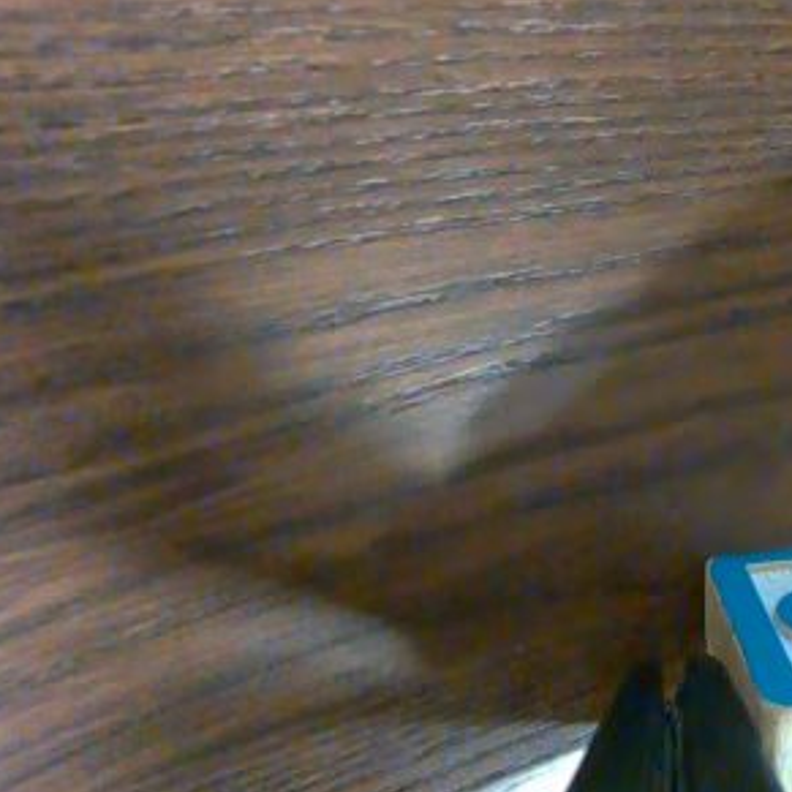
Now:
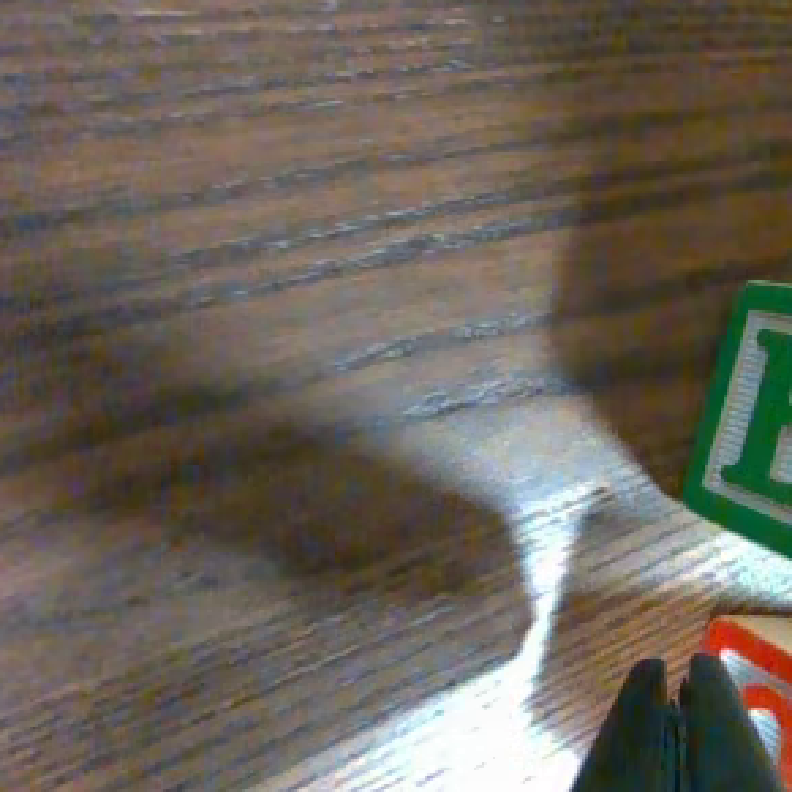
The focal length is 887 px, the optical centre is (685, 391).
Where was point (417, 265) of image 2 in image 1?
[732, 331]
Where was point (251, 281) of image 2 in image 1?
[612, 340]
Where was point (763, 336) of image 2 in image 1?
moved
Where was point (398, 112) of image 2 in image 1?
[733, 201]
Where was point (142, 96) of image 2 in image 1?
[557, 185]
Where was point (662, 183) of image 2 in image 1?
out of view
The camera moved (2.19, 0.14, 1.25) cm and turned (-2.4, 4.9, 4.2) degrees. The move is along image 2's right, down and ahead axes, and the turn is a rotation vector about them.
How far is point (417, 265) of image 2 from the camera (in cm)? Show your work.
Same point in image 1: (732, 331)
Lens distortion: small
With the camera's turn undone = (732, 331) rotated by (2.4, -4.9, -4.2) degrees = (650, 293)
Disparity in x = 650 − 417 = 233 px
Pixels from centre = 650 − 685 = -35 px
Depth = (focal length × move right − pixels from centre × move ahead) ÷ disparity = (887 × 2.19 − (-35) × 1.25) ÷ 233 = (1942.53 − (-43.75)) ÷ 233 = 1986.28 ÷ 233 = 8.5 cm
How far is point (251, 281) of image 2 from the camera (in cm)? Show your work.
Same point in image 1: (612, 340)
Lens distortion: small
With the camera's turn undone = (612, 340) rotated by (2.4, -4.9, -4.2) degrees = (530, 310)
Disparity in x = 530 − 251 = 279 px
Pixels from centre = 530 − 685 = -155 px
Depth = (focal length × move right − pixels from centre × move ahead) ÷ disparity = (887 × 2.19 − (-155) × 1.25) ÷ 279 = (1942.53 − (-193.75)) ÷ 279 = 2136.28 ÷ 279 = 7.7 cm
